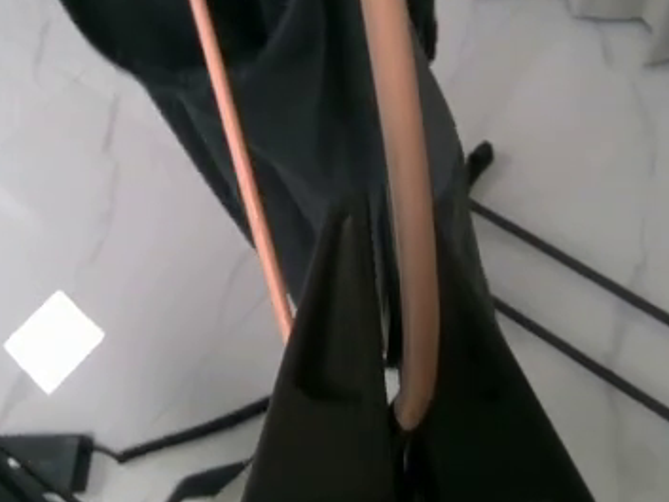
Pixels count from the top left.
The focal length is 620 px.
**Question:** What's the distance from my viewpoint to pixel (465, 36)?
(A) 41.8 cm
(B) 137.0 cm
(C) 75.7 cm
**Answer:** B

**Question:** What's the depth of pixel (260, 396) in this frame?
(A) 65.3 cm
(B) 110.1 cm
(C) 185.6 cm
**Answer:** B

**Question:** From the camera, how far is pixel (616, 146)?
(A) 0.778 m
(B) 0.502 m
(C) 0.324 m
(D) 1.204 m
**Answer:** D

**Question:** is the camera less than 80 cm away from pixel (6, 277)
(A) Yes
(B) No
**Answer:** B

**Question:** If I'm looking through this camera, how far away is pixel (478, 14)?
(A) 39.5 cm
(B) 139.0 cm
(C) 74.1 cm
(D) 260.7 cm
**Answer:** B

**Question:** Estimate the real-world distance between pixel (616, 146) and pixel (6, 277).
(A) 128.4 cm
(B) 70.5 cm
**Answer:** A

